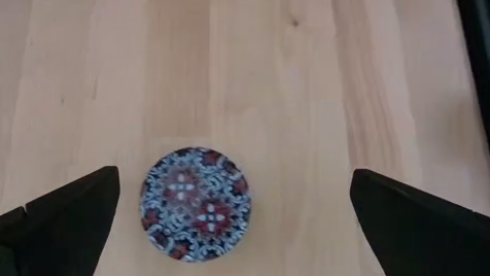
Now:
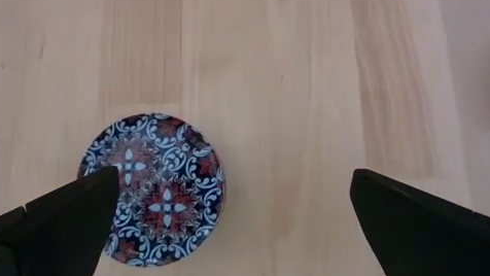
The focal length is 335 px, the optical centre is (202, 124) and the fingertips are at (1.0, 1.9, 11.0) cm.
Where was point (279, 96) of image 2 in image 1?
[286, 132]
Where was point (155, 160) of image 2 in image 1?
[202, 182]
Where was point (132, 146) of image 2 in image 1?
[183, 172]
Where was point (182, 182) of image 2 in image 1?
[222, 199]
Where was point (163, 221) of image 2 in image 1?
[207, 228]
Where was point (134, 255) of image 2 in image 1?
[186, 253]
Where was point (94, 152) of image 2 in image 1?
[153, 176]
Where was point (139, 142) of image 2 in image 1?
[189, 169]
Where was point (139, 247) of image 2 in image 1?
[190, 247]
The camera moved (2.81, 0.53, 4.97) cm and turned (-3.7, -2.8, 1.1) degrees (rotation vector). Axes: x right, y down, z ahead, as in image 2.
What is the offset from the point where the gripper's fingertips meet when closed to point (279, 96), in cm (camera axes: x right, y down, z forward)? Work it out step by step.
In image 1: (286, 132)
Lens distortion: small
Corrected for the turn = (286, 132) rotated by (3.7, 2.8, -1.1) degrees = (304, 109)
Parallax in x = 304 − 279 = 25 px
Pixels from centre = 304 − 202 = 102 px
Depth = (focal length × move right − pixels from centre × move ahead) ÷ parallax = (335 × 2.81 − 102 × 4.97) ÷ 25 = (941.35 − 506.94) ÷ 25 = 434.41 ÷ 25 = 17.4 cm
Right of the camera = (x − centre x) × depth ÷ focal length = (279 − 202) × 17.4 ÷ 335 = 4.0 cm
Down from the camera = (y − centre y) × depth ÷ focal length = (96 − 124) × 17.4 ÷ 335 = -1.5 cm
Offset = (right, down, depth) − fingertips = (4.0, -1.5, 17.4) − (1.0, 1.9, 11.0) = (3.0, -3.4, 6.4) cm
Between the fingers? no
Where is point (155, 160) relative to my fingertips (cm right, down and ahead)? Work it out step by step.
In image 1: (202, 182)
Lens distortion: small
Corrected for the turn = (202, 182) rotated by (3.7, 2.8, -1.1) degrees = (219, 160)
Parallax in x = 219 − 155 = 64 px
Pixels from centre = 219 − 202 = 17 px
Depth = (focal length × move right − pixels from centre × move ahead) ÷ parallax = (335 × 2.81 − 17 × 4.97) ÷ 64 = (941.35 − 84.49) ÷ 64 = 856.86 ÷ 64 = 13.4 cm
Right of the camera = (x − centre x) × depth ÷ focal length = (155 − 202) × 13.4 ÷ 335 = -1.9 cm
Down from the camera = (y − centre y) × depth ÷ focal length = (160 − 124) × 13.4 ÷ 335 = 1.4 cm
Offset = (right, down, depth) − fingertips = (-1.9, 1.4, 13.4) − (1.0, 1.9, 11.0) = (-2.9, -0.5, 2.4) cm
Between the fingers? no
